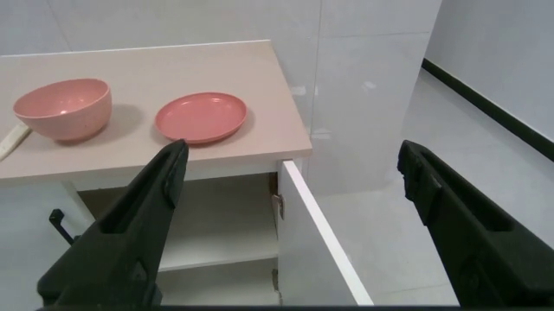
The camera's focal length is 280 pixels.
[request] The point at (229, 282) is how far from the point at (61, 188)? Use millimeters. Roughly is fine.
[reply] approx. 614 millimeters
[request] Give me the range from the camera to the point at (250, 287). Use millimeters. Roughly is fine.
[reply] approx. 914 millimeters
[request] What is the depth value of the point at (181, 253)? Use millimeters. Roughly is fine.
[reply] approx. 724 millimeters
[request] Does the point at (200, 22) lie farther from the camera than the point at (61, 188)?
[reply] yes
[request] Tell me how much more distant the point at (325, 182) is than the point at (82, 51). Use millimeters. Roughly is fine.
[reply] approx. 572 millimeters
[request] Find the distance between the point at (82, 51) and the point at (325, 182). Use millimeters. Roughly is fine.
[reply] approx. 1135 millimeters
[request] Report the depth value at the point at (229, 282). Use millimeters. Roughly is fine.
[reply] approx. 925 millimeters
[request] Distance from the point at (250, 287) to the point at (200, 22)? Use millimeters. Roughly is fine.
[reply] approx. 859 millimeters
